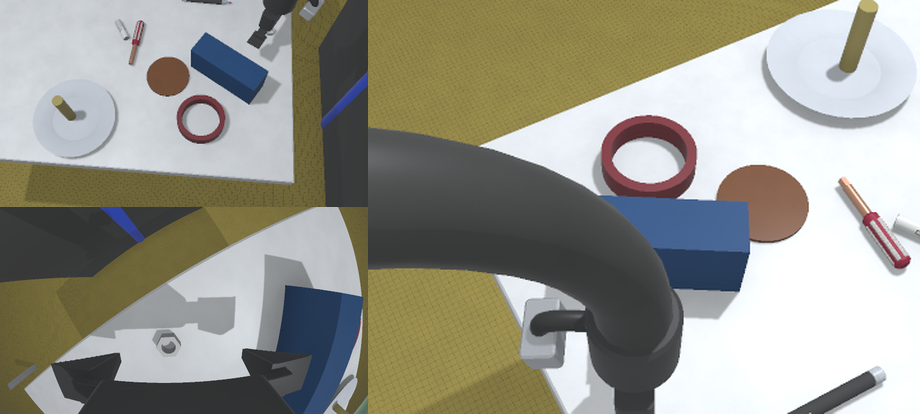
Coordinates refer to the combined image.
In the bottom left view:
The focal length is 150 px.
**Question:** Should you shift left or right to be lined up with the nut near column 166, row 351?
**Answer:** Left.

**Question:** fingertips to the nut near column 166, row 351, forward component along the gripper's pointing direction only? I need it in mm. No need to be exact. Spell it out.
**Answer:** Twenty-three millimetres.

